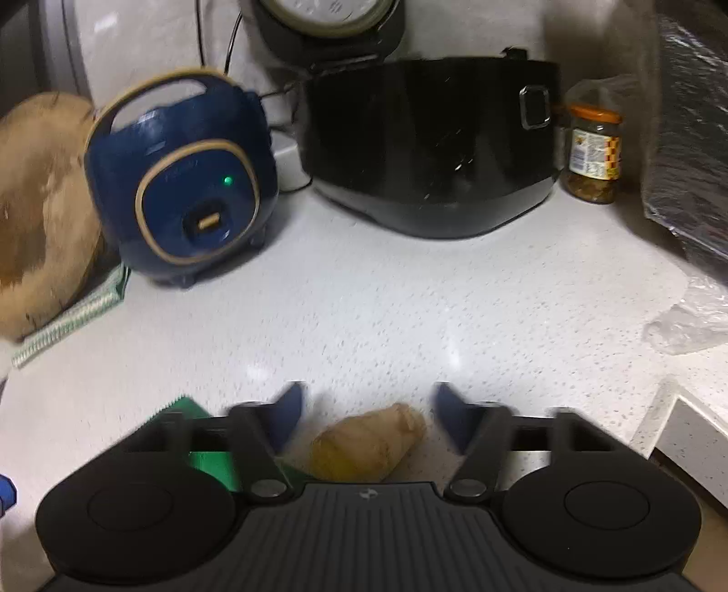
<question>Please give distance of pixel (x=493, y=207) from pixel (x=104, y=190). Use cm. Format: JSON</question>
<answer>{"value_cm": 37.4}</answer>
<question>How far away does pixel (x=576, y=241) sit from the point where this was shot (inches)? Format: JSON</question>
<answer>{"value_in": 10.7}</answer>
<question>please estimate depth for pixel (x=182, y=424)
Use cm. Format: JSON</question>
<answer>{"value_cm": 7.2}</answer>
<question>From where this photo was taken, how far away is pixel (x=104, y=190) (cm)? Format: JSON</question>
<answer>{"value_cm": 23.3}</answer>
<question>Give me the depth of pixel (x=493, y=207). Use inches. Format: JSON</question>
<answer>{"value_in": 11.2}</answer>
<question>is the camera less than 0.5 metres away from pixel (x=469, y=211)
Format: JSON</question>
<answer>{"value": true}</answer>
